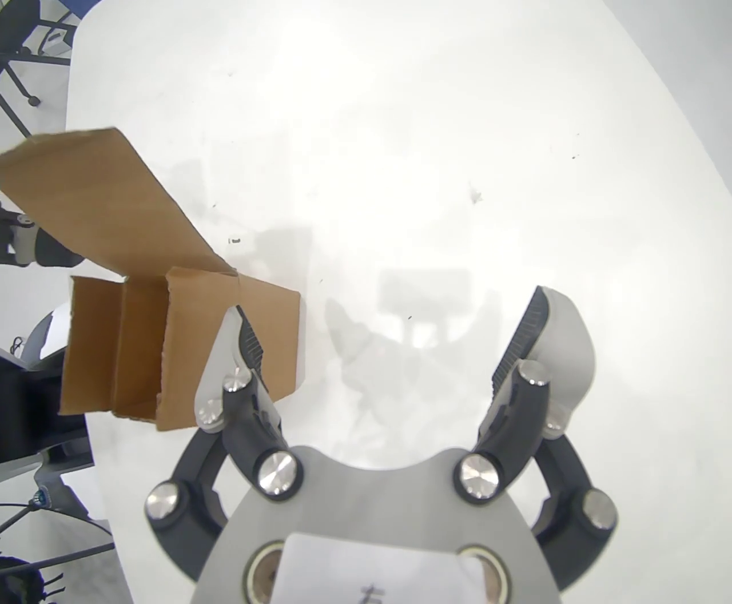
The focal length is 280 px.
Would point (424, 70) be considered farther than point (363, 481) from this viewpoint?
Yes

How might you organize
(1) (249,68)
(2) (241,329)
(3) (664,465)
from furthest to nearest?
(1) (249,68) → (3) (664,465) → (2) (241,329)

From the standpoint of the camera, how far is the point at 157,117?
26.7 cm

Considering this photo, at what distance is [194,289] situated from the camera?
13.9 centimetres

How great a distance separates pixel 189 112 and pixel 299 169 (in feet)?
0.495

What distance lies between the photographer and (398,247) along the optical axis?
20.8 centimetres

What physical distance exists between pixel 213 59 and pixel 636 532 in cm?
53.5

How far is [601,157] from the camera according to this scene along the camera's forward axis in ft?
0.636

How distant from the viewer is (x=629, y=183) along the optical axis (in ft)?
0.618

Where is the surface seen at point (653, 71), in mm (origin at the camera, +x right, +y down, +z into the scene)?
(218, -170, 196)

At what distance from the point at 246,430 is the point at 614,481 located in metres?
0.227

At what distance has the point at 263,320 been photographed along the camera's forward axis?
6.90 inches

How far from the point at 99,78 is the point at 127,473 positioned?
1.475 ft

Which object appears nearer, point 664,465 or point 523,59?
point 664,465

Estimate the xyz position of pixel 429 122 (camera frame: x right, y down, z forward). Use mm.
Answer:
(43, -132, 219)

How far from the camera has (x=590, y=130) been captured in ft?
0.649

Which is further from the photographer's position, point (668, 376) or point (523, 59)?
point (523, 59)

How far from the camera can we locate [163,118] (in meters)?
0.265

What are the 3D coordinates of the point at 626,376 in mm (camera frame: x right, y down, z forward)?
(163, 59, 172)

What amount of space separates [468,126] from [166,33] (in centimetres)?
37.3

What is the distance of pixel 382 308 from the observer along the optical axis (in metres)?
0.203

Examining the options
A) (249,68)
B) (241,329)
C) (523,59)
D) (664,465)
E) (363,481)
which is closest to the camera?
(363,481)

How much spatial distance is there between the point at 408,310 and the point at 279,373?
10.2 centimetres
